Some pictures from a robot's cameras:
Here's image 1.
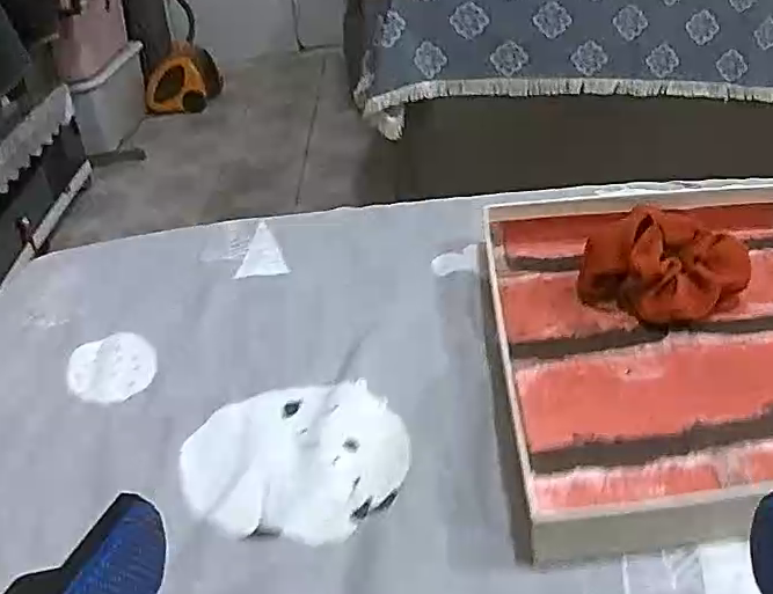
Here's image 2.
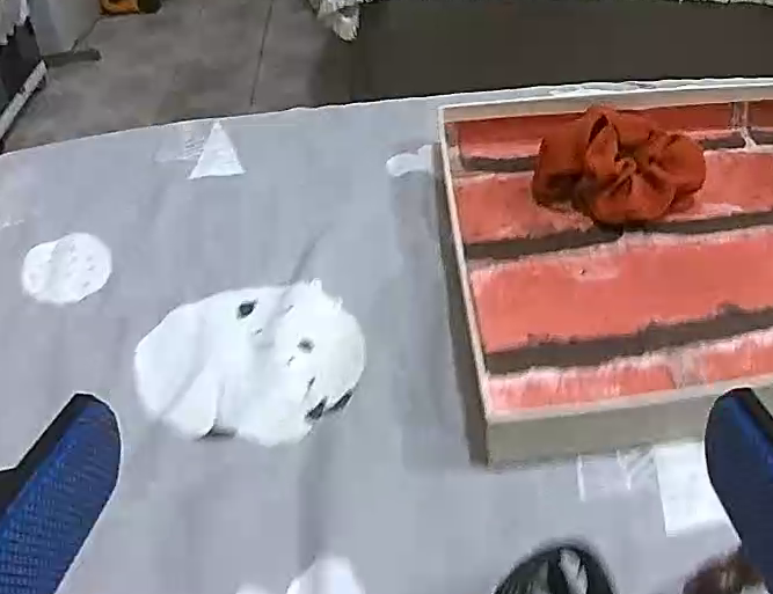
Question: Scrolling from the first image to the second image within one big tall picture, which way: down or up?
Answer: down

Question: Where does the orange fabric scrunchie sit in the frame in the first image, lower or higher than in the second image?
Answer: lower

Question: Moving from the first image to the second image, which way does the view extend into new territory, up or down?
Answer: down

